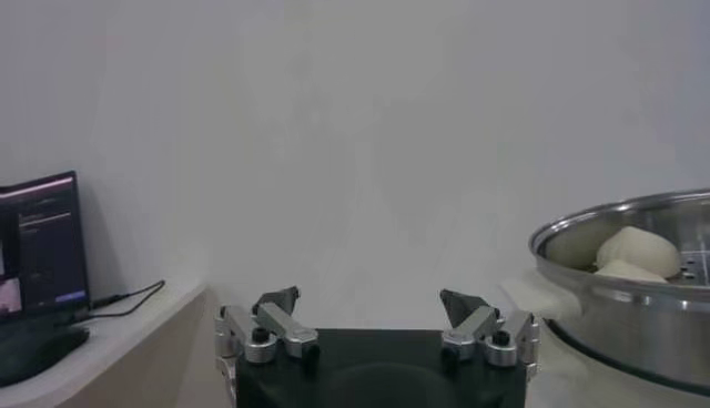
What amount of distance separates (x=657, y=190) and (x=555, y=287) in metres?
0.501

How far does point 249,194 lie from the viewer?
2.181ft

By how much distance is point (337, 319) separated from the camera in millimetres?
684

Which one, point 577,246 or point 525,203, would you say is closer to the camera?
point 577,246

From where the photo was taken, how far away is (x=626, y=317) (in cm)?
26.2

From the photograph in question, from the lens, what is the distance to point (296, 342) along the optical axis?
0.149m

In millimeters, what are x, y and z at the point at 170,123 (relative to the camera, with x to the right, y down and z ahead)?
(-337, -148, 656)

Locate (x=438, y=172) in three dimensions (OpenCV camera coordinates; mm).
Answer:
(147, -59, 653)

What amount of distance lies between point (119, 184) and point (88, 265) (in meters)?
0.169

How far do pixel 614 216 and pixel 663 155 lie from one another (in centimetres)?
32.7

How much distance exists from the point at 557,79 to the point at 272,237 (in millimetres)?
580

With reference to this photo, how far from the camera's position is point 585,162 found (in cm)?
64.6

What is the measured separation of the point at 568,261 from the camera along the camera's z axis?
16.87 inches

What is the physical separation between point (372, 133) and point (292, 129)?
14.3cm

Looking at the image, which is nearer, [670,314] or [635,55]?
[670,314]

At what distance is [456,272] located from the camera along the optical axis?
669 millimetres

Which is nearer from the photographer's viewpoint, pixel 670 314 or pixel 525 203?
pixel 670 314

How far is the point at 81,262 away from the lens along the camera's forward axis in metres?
0.638

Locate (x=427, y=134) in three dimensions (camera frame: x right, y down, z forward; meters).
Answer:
(0.126, -0.125, 0.647)

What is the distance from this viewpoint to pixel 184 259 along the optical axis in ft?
2.233

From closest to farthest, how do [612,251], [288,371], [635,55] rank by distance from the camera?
1. [288,371]
2. [612,251]
3. [635,55]

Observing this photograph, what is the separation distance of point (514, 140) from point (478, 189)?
0.106m

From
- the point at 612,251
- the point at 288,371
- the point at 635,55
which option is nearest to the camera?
the point at 288,371
